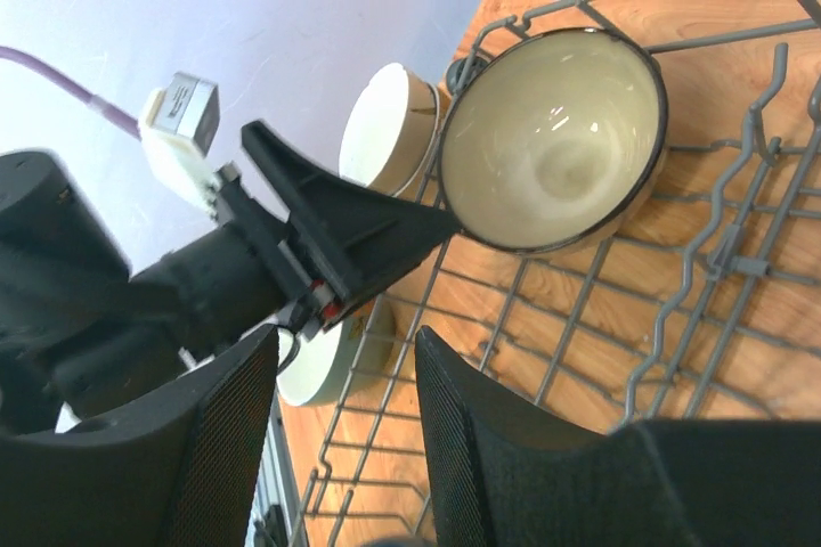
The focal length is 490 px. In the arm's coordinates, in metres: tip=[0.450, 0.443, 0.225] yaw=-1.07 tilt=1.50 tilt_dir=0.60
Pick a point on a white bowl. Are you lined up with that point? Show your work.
White bowl: pixel (552, 145)
Spot straight below the gripper: (683, 430)
Error right in the picture ≈ 0.000 m
Error up in the picture ≈ 0.175 m
Picture right, in the arm's axes = (cos(yaw), sin(yaw)) = (cos(-1.07), sin(-1.07)) = (0.480, -0.877)
Picture up, in the arm's axes = (-sin(yaw), cos(yaw)) = (0.877, 0.480)
Move = error right × picture right + error up × picture up = 0.000 × (0.480, -0.877) + 0.175 × (0.877, 0.480) = (0.153, 0.084) m
Goal = tip + move = (0.450, 0.443) + (0.153, 0.084) = (0.603, 0.527) m
Distance to move = √(0.153² + 0.084²) = 0.175 m
Lined up (within 0.02 m)? 0.175 ≥ 0.02, so no
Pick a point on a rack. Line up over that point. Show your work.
Rack: pixel (713, 308)
Spot straight below the gripper: (683, 430)
Error right in the picture ≈ 0.034 m
Error up in the picture ≈ 0.052 m
Picture right, in the arm's axes = (cos(yaw), sin(yaw)) = (cos(-1.07), sin(-1.07)) = (0.480, -0.877)
Picture up, in the arm's axes = (-sin(yaw), cos(yaw)) = (0.877, 0.480)
Move = error right × picture right + error up × picture up = 0.034 × (0.480, -0.877) + 0.052 × (0.877, 0.480) = (0.062, -0.005) m
Goal = tip + move = (0.450, 0.443) + (0.062, -0.005) = (0.512, 0.438) m
Distance to move = √(0.062² + (-0.005)²) = 0.062 m
Lined up to begin with (within 0.02 m)? 0.062 ≥ 0.02, so no
